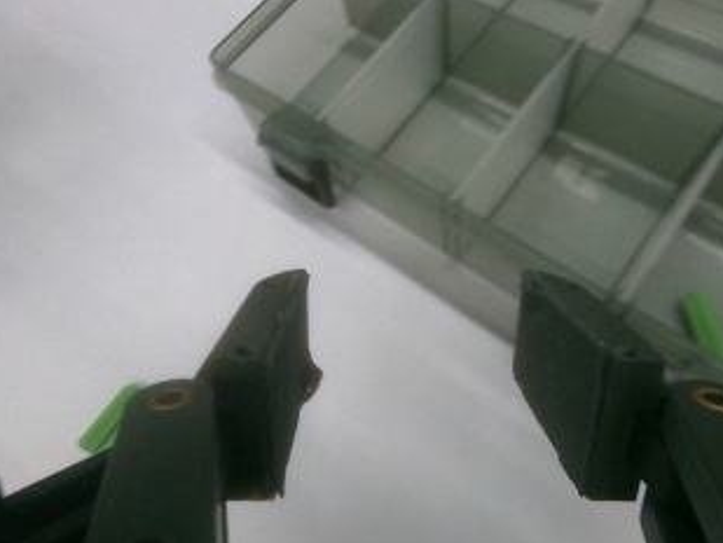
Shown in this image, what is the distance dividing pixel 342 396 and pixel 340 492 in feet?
0.094

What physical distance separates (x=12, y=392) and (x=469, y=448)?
0.162 metres

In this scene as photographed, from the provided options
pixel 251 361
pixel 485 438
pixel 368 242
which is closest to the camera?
pixel 251 361

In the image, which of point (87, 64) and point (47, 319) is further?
point (87, 64)

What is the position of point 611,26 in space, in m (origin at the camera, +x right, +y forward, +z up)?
(0.084, 0.170, 0.082)

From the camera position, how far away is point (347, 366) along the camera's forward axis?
16.7 centimetres

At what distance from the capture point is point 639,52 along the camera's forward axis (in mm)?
189

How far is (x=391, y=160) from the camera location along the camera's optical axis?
19.0cm

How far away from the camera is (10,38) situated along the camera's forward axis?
0.254 meters

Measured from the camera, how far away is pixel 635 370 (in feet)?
0.218

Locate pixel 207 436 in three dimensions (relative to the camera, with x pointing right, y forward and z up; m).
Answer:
(-0.018, 0.060, -0.020)

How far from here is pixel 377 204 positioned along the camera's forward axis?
0.173 metres

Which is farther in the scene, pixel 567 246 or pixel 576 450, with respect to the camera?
pixel 567 246

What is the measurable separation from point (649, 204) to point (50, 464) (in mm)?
219

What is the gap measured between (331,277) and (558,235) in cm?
7.8

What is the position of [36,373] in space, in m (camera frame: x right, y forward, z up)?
(-0.118, 0.185, -0.037)

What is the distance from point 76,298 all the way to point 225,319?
6.2cm

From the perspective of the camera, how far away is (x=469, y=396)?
0.157m

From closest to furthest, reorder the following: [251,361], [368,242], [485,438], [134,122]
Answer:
[251,361]
[485,438]
[368,242]
[134,122]

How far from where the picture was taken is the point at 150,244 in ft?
0.645

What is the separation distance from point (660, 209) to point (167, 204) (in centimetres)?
18.0

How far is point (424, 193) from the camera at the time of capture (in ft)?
0.452

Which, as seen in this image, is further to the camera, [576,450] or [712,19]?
[712,19]
